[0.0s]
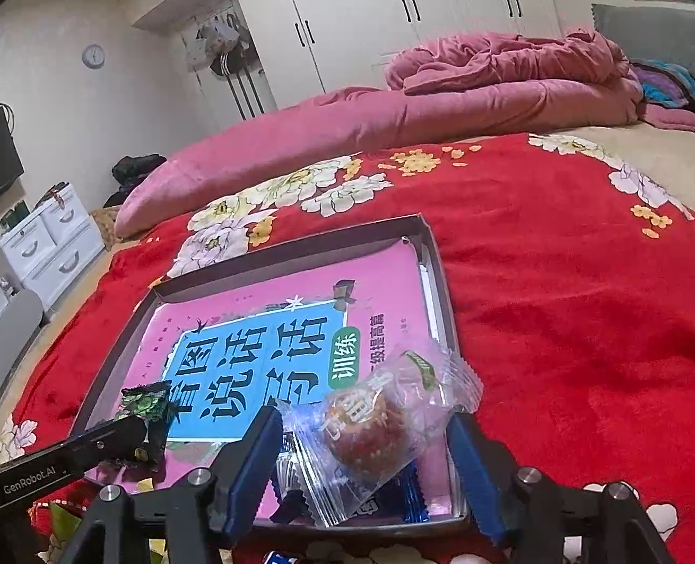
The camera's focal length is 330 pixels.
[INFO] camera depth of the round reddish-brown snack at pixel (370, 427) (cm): 9.4
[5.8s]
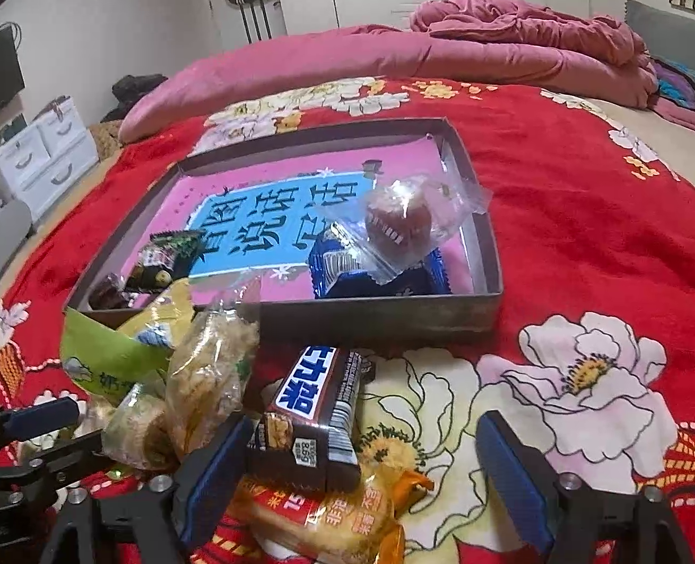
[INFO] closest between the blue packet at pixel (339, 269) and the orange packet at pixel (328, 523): orange packet
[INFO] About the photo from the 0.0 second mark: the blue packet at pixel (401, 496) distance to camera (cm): 11.4
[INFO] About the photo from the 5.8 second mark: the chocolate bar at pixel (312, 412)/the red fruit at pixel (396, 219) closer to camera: chocolate bar
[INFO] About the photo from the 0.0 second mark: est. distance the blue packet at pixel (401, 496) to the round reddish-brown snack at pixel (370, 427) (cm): 5.1
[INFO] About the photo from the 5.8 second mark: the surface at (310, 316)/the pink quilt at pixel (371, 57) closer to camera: surface at (310, 316)
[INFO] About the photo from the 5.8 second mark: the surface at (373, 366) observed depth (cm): 15.0
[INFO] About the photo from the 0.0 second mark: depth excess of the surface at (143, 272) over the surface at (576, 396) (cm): 32.2
